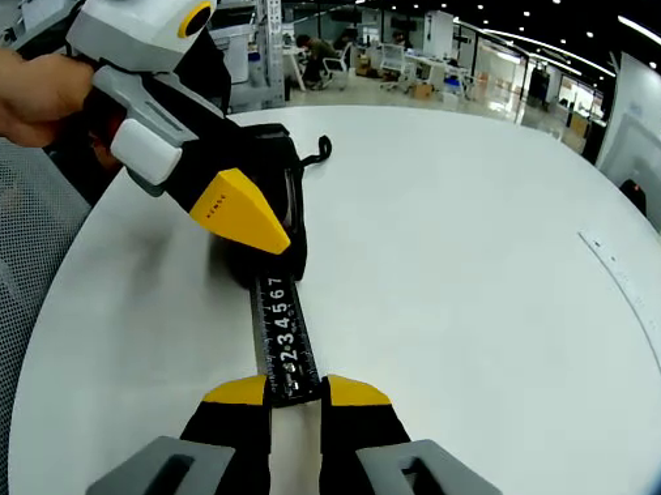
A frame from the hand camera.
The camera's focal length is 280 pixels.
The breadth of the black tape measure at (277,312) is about 0.024 m.
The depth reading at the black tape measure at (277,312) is 0.149 m.
